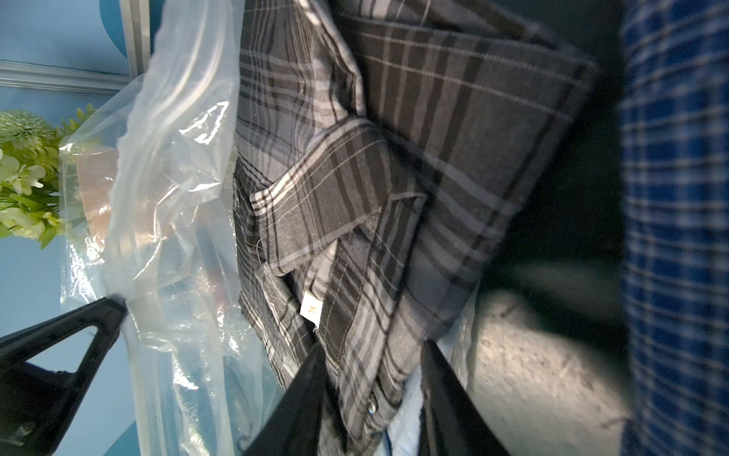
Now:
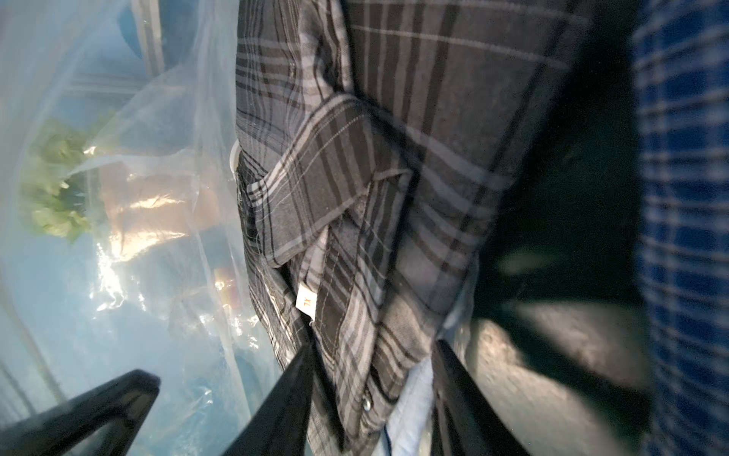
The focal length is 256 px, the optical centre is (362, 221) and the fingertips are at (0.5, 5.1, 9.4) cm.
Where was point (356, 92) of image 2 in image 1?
[369, 116]
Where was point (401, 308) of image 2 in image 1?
[409, 318]
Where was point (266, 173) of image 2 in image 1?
[271, 183]
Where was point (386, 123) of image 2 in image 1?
[402, 147]
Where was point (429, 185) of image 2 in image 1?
[444, 206]
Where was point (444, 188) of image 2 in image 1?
[458, 210]
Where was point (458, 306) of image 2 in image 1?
[462, 316]
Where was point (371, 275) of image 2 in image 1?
[382, 286]
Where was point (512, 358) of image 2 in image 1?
[508, 361]
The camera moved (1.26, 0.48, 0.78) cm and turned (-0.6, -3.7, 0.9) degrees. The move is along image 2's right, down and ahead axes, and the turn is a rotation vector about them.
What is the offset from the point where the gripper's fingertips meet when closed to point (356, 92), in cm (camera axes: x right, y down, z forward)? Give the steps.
Same point in image 1: (369, 116)
Lens distortion: small
Corrected for the turn = (369, 116) rotated by (0.6, 3.7, -0.9) degrees = (384, 112)
Shift in x = 384 − 356 = 28 px
Pixels from centre = 384 − 362 = 22 px
Depth = (focal length × move right − pixels from centre × move ahead) ÷ shift = (256 × 1.26 − 22 × 0.78) ÷ 28 = (322.56 − 17.16) ÷ 28 = 305.4 ÷ 28 = 10.9 cm
Right of the camera ≈ -0.3 cm
Down from the camera ≈ -5.1 cm
Offset = (right, down, depth) − fingertips = (-0.3, -5.1, 10.9) − (0.5, 5.1, 9.4) = (-0.8, -10.2, 1.5) cm
Between the fingers? no
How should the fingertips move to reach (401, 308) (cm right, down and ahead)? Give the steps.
Same point in image 1: (409, 318)
Lens distortion: small
Corrected for the turn = (409, 318) rotated by (0.6, 3.7, -0.9) degrees = (428, 315)
Shift in x = 428 − 401 = 27 px
Pixels from centre = 428 − 362 = 66 px
Depth = (focal length × move right − pixels from centre × move ahead) ÷ shift = (256 × 1.26 − 66 × 0.78) ÷ 27 = (322.56 − 51.48) ÷ 27 = 271.08 ÷ 27 = 10.0 cm
Right of the camera ≈ 1.5 cm
Down from the camera ≈ 3.2 cm
Offset = (right, down, depth) − fingertips = (1.5, 3.2, 10.0) − (0.5, 5.1, 9.4) = (1.0, -1.9, 0.6) cm
Between the fingers? maybe
